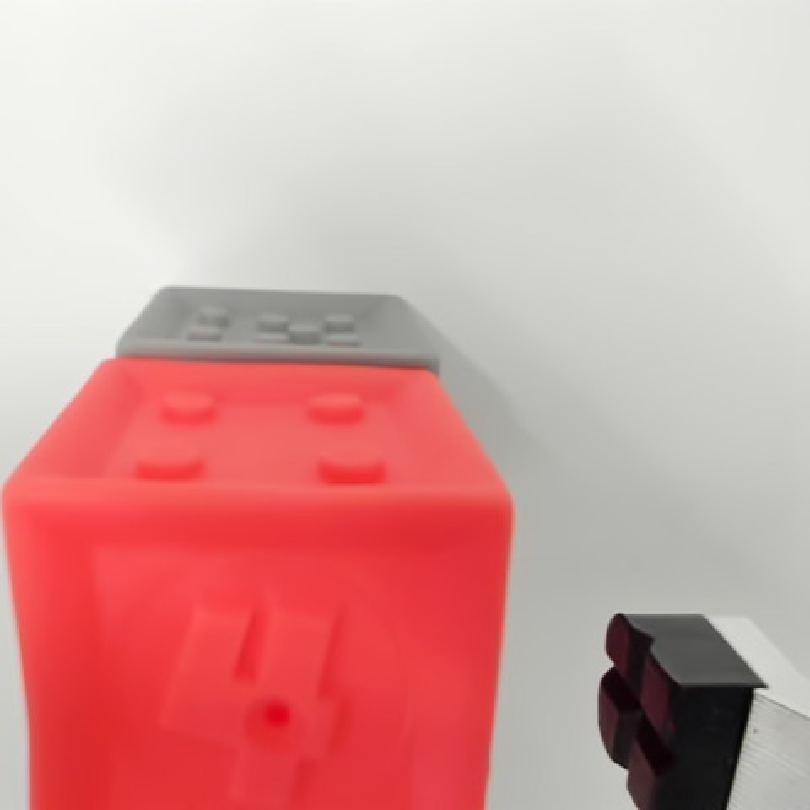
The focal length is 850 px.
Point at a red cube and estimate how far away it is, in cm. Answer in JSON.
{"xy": [257, 549], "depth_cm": 9.3}
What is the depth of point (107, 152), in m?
0.182
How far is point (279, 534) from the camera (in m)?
0.092
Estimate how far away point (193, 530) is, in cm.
9.2
